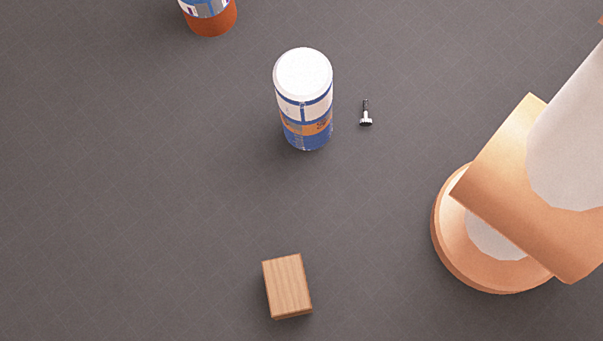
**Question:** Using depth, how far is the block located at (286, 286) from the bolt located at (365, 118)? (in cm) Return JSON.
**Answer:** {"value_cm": 20.1}

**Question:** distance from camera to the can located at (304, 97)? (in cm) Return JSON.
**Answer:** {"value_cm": 50.3}

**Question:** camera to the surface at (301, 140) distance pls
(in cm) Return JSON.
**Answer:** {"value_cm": 59.6}

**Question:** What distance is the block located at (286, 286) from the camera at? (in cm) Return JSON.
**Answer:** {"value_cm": 53.9}

